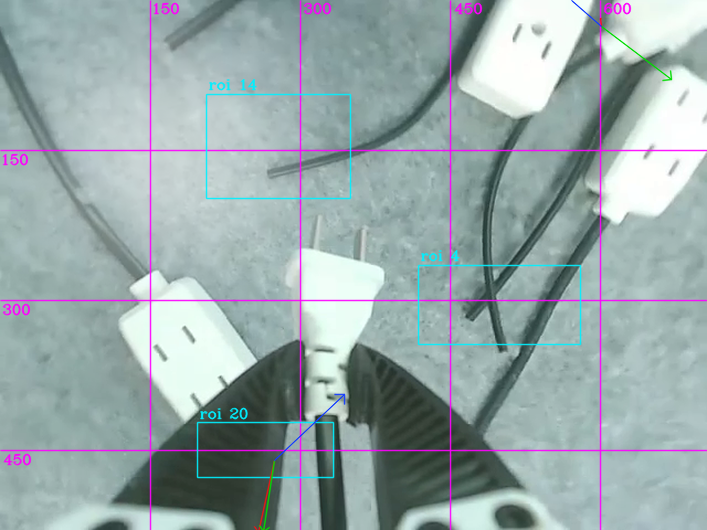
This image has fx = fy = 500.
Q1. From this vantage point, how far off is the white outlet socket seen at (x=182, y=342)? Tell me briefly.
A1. Somewhere near 17.3 centimeters.

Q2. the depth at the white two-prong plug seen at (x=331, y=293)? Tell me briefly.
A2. 12.9 centimeters, roughly.

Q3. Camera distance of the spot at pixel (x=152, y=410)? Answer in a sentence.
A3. It's about 19.5 centimeters away.

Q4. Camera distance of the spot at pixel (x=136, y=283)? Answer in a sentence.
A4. The depth is 17.7 centimeters.

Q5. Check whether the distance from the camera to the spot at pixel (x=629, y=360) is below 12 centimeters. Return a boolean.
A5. False

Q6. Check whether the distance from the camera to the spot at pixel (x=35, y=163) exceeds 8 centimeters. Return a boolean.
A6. True

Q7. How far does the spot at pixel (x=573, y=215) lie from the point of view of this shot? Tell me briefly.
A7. Maybe 20.0 centimeters.

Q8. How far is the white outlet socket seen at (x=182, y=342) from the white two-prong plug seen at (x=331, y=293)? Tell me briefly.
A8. ~7.3 centimeters

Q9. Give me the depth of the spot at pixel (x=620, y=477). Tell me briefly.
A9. Roughly 22.0 centimeters from the viewpoint.

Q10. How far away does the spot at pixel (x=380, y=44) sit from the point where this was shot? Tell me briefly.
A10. Close to 18.2 centimeters.

